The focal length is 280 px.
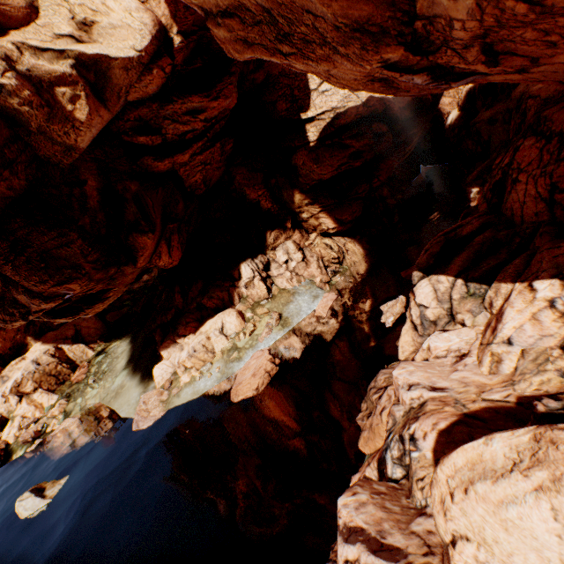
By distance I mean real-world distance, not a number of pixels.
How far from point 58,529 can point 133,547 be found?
340 inches

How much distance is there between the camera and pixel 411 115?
3200 centimetres

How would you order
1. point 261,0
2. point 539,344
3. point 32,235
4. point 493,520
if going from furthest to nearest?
point 32,235 > point 261,0 > point 539,344 > point 493,520

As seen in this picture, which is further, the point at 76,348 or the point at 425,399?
the point at 76,348

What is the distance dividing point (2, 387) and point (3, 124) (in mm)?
41707

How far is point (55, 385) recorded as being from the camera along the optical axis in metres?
40.5

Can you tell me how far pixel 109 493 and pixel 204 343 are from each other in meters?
12.3

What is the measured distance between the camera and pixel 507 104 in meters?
34.2

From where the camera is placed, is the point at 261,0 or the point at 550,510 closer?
the point at 550,510

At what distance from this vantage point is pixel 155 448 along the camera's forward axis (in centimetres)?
2072

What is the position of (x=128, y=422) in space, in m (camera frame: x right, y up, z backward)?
(-14.52, -13.27, -26.62)

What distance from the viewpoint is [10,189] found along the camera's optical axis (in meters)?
17.3

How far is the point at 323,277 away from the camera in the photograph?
29.8 metres

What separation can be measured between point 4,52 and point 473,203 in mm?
37712

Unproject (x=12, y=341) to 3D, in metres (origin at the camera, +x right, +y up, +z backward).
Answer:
(-43.47, -9.60, -45.53)

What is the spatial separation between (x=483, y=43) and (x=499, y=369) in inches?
369

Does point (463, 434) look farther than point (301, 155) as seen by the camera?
No

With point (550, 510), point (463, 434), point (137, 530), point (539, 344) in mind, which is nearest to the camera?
point (550, 510)

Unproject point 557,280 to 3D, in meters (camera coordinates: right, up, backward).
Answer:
(7.16, 0.03, -7.33)

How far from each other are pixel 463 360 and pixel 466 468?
6338 millimetres

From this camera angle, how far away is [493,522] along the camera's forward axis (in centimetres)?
297

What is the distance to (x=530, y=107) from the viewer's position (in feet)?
89.5

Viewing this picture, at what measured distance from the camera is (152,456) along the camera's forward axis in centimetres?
2011
